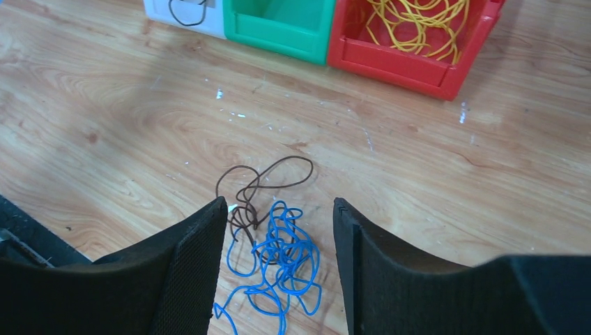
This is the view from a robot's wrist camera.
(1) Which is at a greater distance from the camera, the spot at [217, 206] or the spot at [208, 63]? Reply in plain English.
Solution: The more distant is the spot at [208, 63].
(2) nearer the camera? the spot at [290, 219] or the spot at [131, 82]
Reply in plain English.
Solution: The spot at [290, 219] is closer to the camera.
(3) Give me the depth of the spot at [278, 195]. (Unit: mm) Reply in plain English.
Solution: Estimated at 293 millimeters.
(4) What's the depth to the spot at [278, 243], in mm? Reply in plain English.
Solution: Depth: 273 millimeters.
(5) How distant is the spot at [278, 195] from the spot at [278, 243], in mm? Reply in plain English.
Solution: Roughly 46 millimeters in a straight line.
